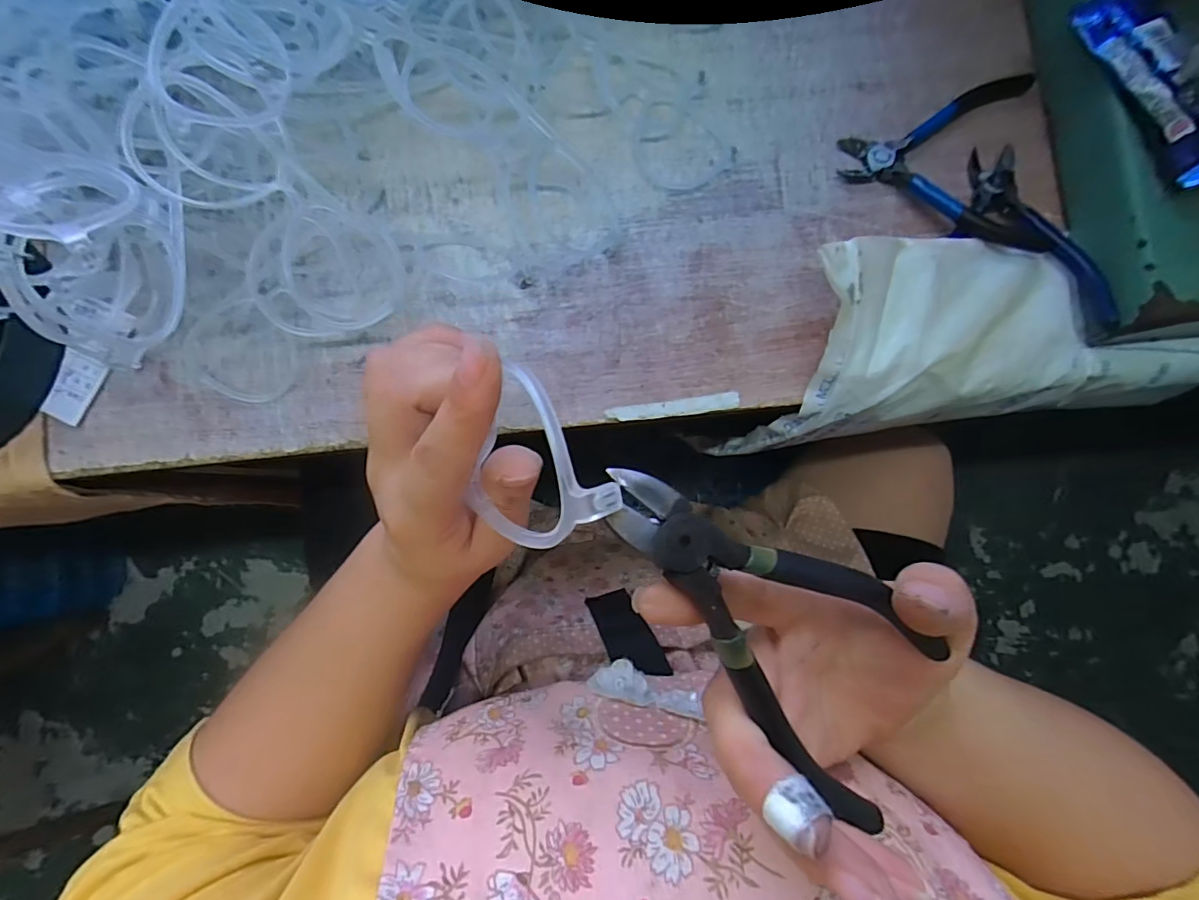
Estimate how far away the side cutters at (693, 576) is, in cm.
14.3
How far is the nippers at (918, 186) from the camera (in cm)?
30.3
